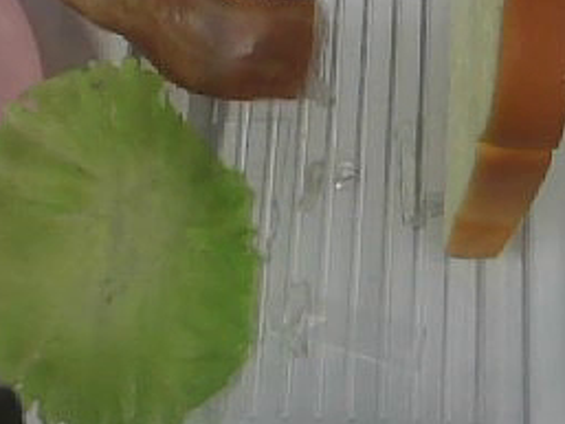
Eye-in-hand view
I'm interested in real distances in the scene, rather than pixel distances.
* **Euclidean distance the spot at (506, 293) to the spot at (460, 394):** 4 cm
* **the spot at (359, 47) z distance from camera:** 40 cm
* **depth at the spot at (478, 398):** 36 cm
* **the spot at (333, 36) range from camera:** 41 cm
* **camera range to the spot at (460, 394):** 37 cm
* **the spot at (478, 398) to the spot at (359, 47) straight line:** 14 cm
